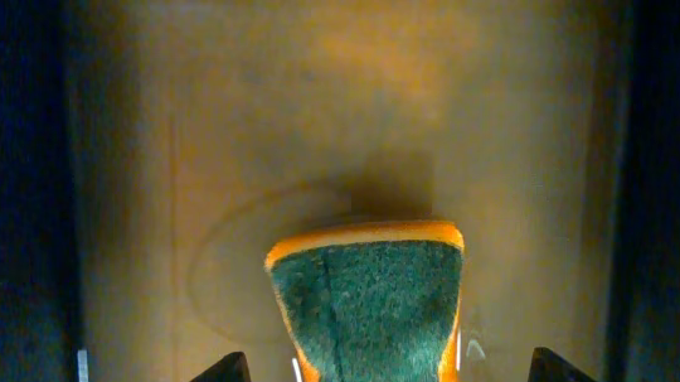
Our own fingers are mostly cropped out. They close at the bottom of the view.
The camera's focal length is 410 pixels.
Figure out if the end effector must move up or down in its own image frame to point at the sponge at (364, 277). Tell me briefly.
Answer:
Up in the wrist-cam view.
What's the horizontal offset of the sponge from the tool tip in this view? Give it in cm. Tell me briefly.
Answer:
0.7 cm left.
